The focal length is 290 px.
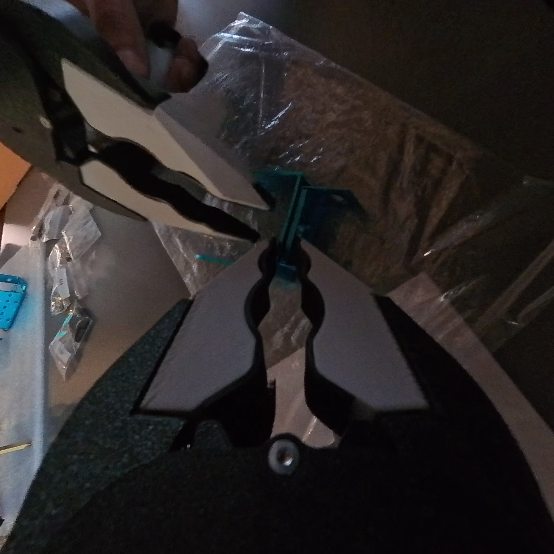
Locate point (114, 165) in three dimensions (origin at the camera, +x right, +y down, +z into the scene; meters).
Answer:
(-0.085, -0.059, 0.155)

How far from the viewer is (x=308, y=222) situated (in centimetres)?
15.8

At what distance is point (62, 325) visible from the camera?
0.291 metres

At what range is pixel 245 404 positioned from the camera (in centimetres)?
7.2

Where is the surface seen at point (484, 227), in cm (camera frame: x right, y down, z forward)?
(9.1, -2.2, 12.4)

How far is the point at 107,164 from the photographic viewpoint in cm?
15.4

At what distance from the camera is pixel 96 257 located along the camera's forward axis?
11.19 inches

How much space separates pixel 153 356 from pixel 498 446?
0.258ft

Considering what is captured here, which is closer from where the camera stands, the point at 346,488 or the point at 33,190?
the point at 346,488

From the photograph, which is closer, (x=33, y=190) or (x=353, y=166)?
(x=353, y=166)

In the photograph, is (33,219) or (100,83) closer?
(100,83)

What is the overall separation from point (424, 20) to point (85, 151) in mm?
202

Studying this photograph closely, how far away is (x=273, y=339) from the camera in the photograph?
16.9 cm

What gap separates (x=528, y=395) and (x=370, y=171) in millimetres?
121

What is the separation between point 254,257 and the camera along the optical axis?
117 mm

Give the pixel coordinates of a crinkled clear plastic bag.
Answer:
(336, 117)

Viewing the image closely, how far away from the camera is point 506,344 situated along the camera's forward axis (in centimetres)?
11.3

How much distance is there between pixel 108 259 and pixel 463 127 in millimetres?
285
